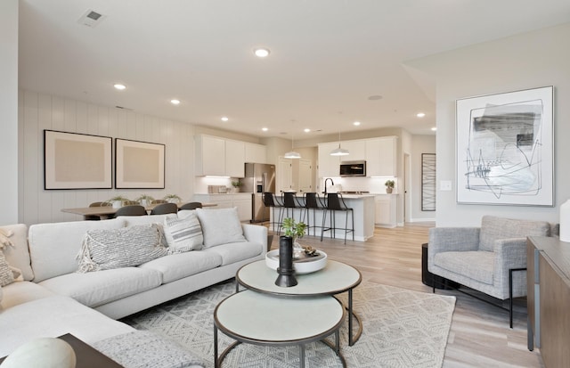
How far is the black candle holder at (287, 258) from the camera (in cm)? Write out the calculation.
Edge pixels: (290, 236), (285, 287)
True span ≈ 35.4 cm
Apparent span = √((290 − 285)² + (287 − 236)²) = 51 px
Focal length ≈ 290 px
Depth = focal length × true span / apparent span = 290 × 35.4 / 51 = 201.3 cm
